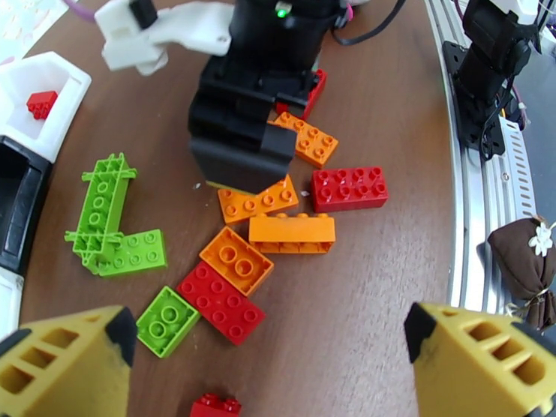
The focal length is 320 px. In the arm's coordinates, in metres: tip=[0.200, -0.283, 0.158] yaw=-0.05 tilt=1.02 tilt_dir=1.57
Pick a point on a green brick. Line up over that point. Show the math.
Green brick: pixel (166, 321)
Spot straight below the gripper: (278, 343)
Offset right in the picture: about -0.081 m
Offset up in the picture: about 0.013 m
Picture right, in the arm's axes = (cos(yaw), sin(yaw)) = (cos(-0.05), sin(-0.05)) = (0.999, -0.050)
Picture up, in the arm's axes = (-sin(yaw), cos(yaw)) = (0.050, 0.999)
Move = offset right * picture right + offset up * picture up = -0.081 * (0.999, -0.050) + 0.013 * (0.050, 0.999) = (-0.080, 0.017) m
Goal = tip + move = (0.200, -0.283) + (-0.080, 0.017) = (0.120, -0.266) m
Distance to move = sqrt((-0.080)^2 + 0.017^2) = 0.082 m
Already lined up (within 0.02 m)? 0.082 >= 0.02, so no
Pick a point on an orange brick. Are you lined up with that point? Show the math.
Orange brick: pixel (238, 205)
Spot straight below the gripper: (278, 343)
Offset right in the picture: about -0.032 m
Offset up in the picture: about 0.113 m
Picture right, in the arm's axes = (cos(yaw), sin(yaw)) = (cos(-0.05), sin(-0.05)) = (0.999, -0.050)
Picture up, in the arm's axes = (-sin(yaw), cos(yaw)) = (0.050, 0.999)
Move = offset right * picture right + offset up * picture up = -0.032 * (0.999, -0.050) + 0.113 * (0.050, 0.999) = (-0.026, 0.114) m
Goal = tip + move = (0.200, -0.283) + (-0.026, 0.114) = (0.174, -0.169) m
Distance to move = sqrt((-0.026)^2 + 0.114^2) = 0.117 m
Lined up (within 0.02 m)? 0.117 >= 0.02, so no
